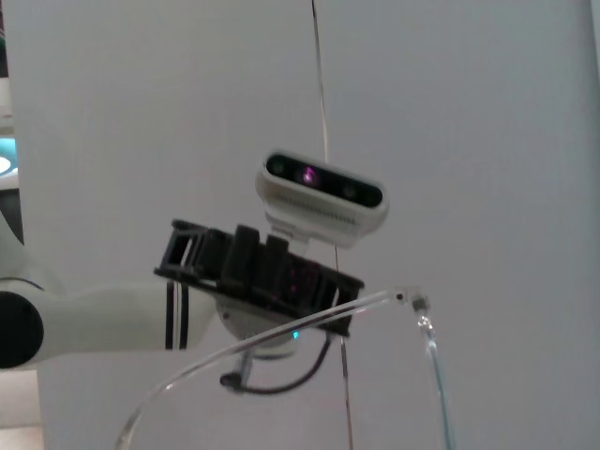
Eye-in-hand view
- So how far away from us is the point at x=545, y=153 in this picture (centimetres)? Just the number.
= 74.9
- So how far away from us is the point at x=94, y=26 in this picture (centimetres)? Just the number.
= 76.0
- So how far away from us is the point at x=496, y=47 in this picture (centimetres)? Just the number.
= 75.6
